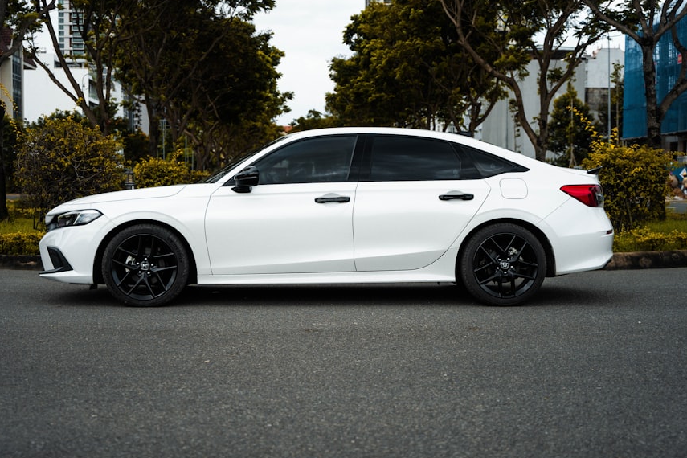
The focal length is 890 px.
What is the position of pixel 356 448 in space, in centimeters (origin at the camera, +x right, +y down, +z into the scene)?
(5, 87, 355)

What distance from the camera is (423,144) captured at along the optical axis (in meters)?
7.60

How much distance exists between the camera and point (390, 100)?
124 feet

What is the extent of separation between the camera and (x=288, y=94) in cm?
5377

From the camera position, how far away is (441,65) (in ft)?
97.1

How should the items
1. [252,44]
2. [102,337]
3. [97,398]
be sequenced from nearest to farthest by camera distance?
[97,398]
[102,337]
[252,44]

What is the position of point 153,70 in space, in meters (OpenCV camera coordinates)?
(-6.09, -5.09, 28.45)

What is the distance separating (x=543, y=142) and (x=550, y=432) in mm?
21095

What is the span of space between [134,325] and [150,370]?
1.56m

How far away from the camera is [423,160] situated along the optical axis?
7.54m

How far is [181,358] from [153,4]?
1961 centimetres

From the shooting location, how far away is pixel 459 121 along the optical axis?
41090 millimetres

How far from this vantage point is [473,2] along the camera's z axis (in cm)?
2407

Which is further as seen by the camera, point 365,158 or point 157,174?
point 157,174

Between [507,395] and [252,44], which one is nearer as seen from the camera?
[507,395]

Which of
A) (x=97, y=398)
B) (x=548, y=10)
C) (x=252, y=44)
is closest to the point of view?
(x=97, y=398)

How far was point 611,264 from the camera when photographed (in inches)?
427

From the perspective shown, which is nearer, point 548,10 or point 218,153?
point 548,10

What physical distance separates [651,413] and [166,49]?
1082 inches

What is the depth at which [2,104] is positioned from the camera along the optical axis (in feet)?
54.5

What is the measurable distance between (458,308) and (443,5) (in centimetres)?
1696

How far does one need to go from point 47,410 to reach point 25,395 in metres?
0.32

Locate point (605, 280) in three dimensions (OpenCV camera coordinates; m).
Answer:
(2.80, 0.54, 9.55)
